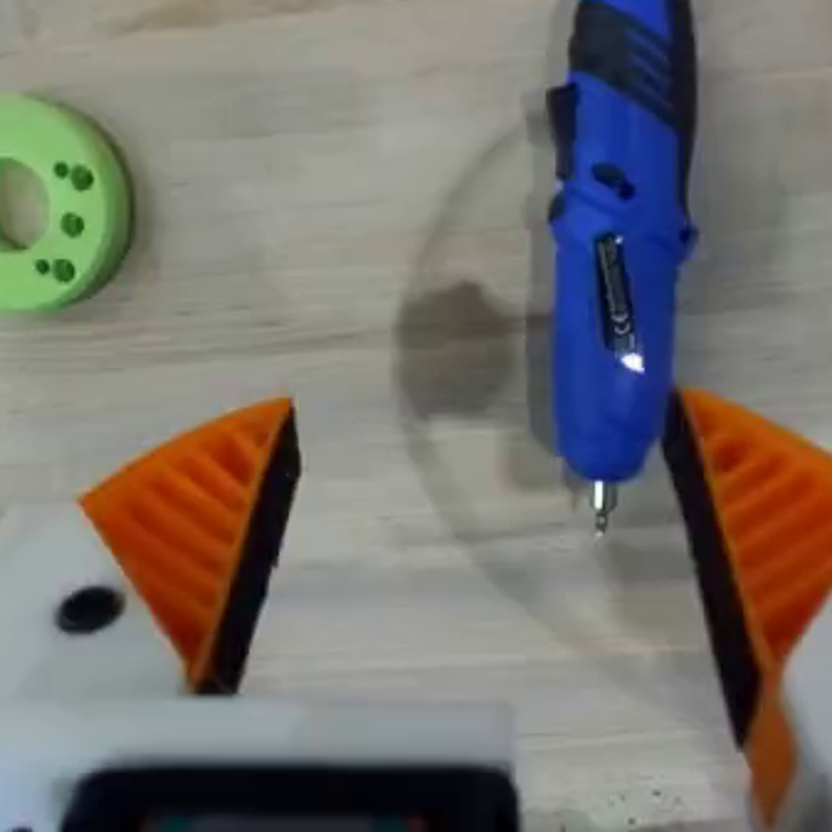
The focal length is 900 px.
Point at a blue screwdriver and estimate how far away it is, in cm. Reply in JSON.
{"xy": [618, 216], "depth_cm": 33.1}
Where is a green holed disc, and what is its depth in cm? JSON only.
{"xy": [20, 203], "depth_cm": 38.3}
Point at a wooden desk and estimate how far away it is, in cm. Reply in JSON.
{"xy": [275, 238], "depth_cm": 38.2}
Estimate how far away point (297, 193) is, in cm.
37.8
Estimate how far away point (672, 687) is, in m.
0.403
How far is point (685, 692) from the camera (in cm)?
40.3
